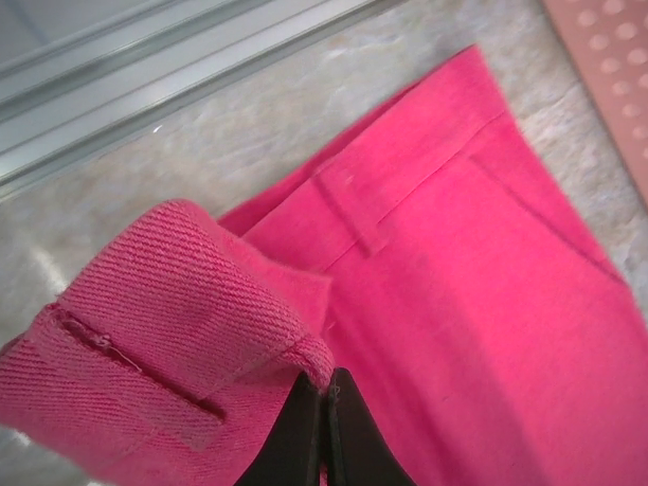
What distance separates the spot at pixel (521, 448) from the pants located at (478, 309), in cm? ~10.0 centimetres
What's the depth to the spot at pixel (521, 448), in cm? ~26.1 centimetres
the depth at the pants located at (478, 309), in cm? ~24.3 centimetres
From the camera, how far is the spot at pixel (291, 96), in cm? ~20.4 centimetres
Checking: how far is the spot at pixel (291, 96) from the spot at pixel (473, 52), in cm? ~10.9 centimetres
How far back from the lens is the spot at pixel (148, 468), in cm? ~13.3 centimetres
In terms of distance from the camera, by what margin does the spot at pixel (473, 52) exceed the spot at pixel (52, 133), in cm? ~5.6 centimetres
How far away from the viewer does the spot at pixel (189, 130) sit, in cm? ~19.1 centimetres
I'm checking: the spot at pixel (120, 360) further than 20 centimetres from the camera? no
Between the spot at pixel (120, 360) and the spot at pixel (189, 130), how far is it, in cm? ~11.7 centimetres
